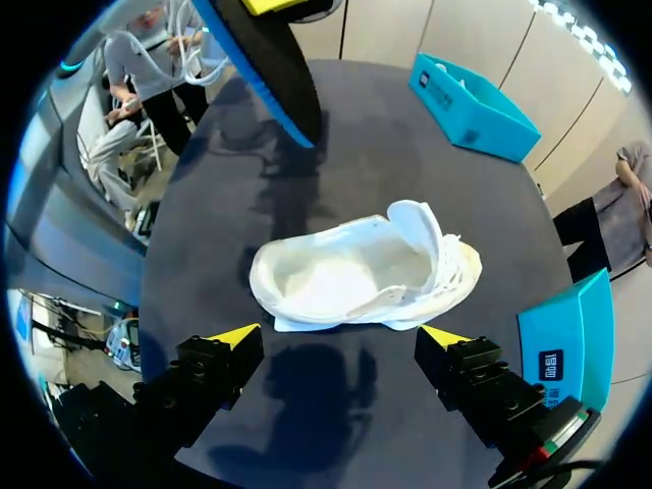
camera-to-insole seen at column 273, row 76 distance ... 6.2 centimeters.
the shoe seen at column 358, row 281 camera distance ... 25.2 centimeters.
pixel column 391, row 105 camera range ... 47.1 centimeters.
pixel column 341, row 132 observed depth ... 39.7 centimeters.
